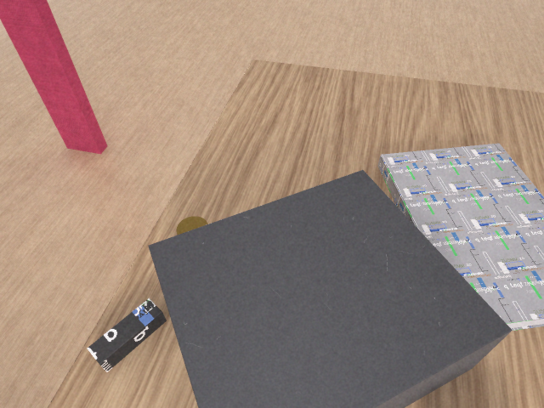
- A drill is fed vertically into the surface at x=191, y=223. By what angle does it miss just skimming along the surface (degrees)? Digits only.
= 90
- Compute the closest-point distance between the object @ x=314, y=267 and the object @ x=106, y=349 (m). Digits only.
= 0.009
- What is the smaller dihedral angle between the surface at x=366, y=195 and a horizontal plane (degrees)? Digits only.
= 0
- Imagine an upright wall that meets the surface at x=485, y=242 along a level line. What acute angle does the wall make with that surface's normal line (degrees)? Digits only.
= 0
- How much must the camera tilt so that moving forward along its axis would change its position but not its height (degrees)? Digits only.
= 48
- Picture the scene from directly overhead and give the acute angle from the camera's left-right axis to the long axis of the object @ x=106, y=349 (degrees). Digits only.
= 48
